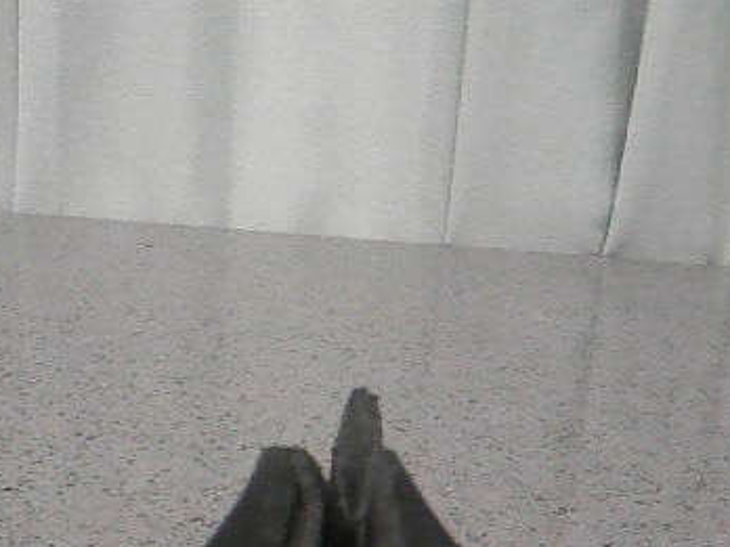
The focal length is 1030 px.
The point at <483, 63> from the point at <707, 212>, distance (inches)?
=> Somewhere around 8 inches.
Estimate depth: the point at <483, 63>. (Unit: inches)
=> Somewhere near 28 inches.
How far from the point at <552, 168> is the point at <494, 17> (inches)?
=> Best guess: 5 inches.
